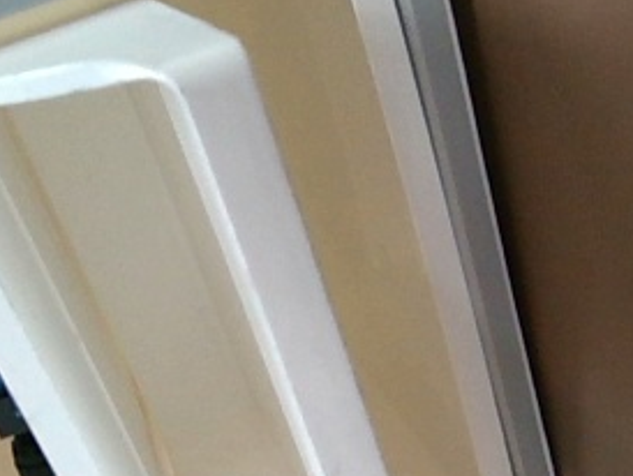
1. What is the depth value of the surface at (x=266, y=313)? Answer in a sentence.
The camera is 16.8 cm from the surface at (x=266, y=313).
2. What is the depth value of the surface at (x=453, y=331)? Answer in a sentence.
The camera is 30.3 cm from the surface at (x=453, y=331).
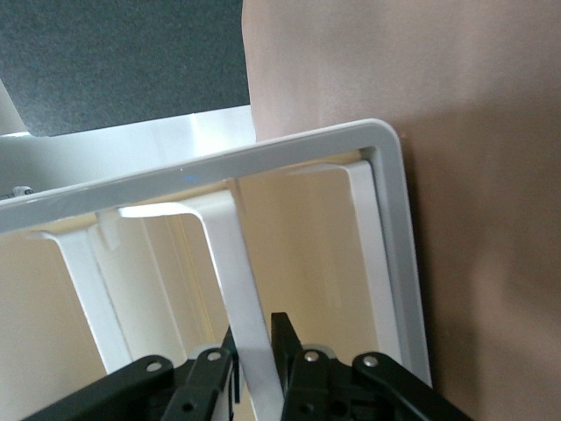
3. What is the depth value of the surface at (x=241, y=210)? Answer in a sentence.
The camera is 15.1 cm from the surface at (x=241, y=210).
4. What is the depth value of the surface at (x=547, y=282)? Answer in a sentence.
The camera is 11.3 cm from the surface at (x=547, y=282).
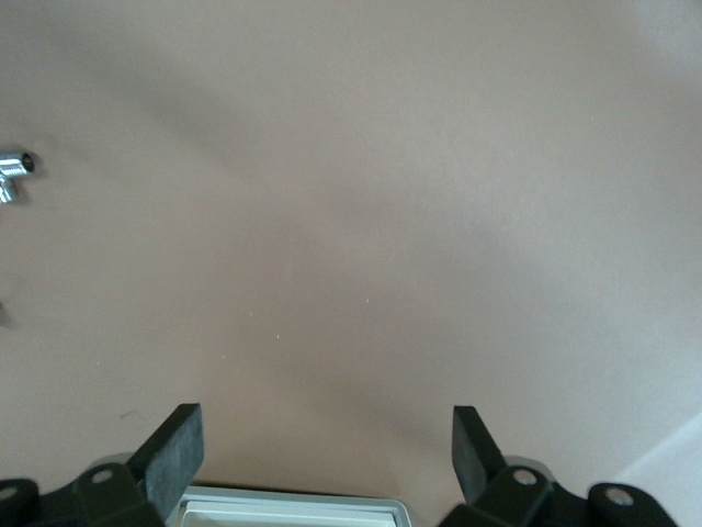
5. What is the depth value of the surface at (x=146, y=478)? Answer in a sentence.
The camera is 11.4 cm from the surface at (x=146, y=478).
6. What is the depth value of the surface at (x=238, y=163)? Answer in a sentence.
The camera is 34.9 cm from the surface at (x=238, y=163).
